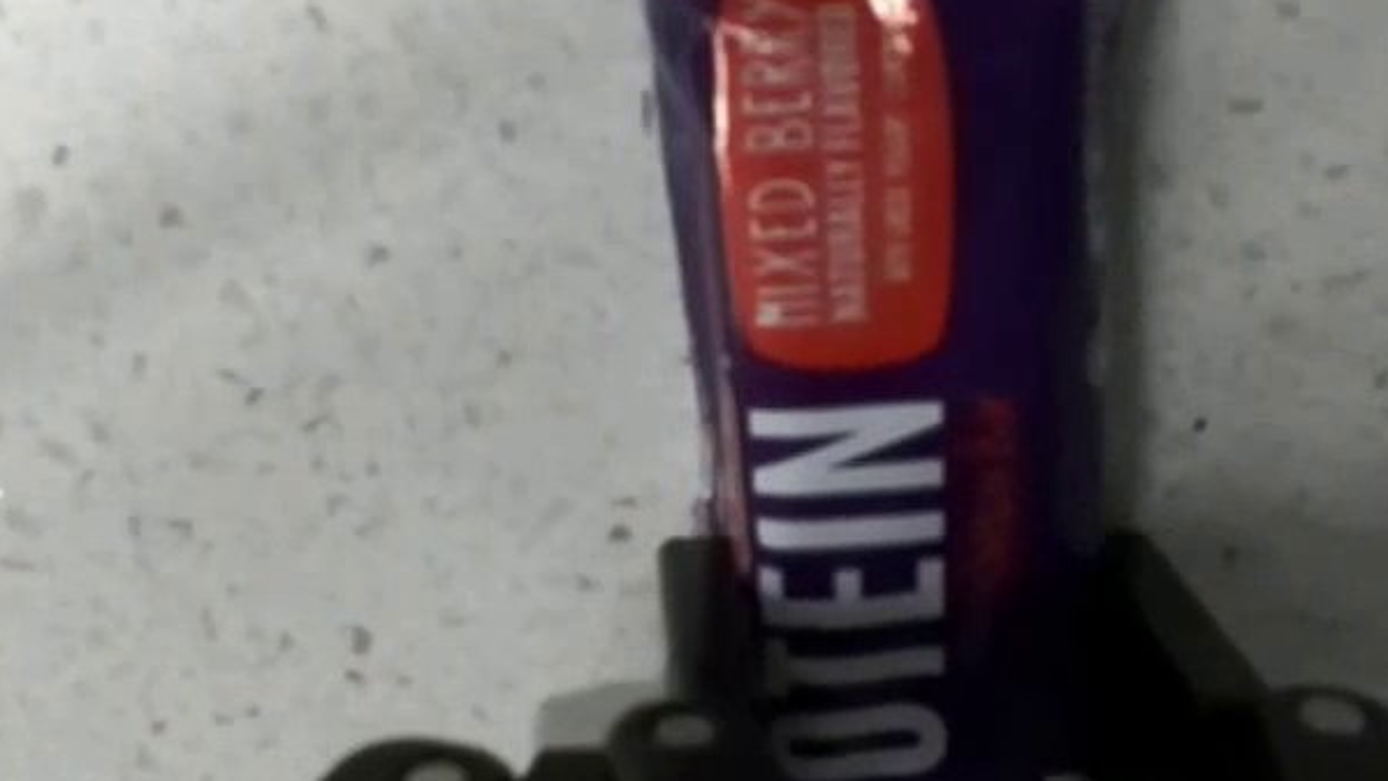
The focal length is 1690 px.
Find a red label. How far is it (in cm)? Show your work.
Position in the image: (828, 93)
Edge pixels: (720, 165), (951, 147)
Size in the image = sqrt((951 - 720)**2 + (165 - 147)**2) = 232 px
Actual size ~ 1.8 cm
Depth = focal length * actual size / size in the image = 1690 * 1.8 / 232 = 13.1 cm
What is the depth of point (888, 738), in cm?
15.4
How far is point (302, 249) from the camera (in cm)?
16.8
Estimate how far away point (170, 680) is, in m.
0.186
